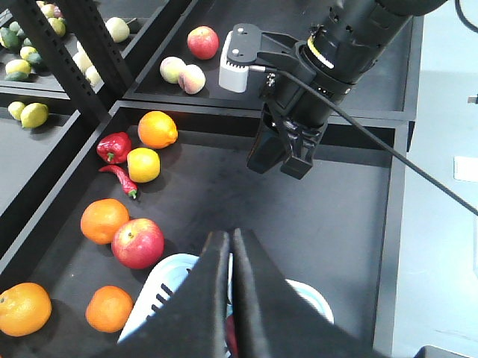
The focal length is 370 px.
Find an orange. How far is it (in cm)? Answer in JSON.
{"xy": [25, 303], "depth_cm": 66.7}
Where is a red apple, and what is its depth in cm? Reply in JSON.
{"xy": [138, 242], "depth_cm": 68.9}
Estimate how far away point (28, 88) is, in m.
1.127
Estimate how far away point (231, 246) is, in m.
0.103
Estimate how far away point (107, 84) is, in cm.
105.7
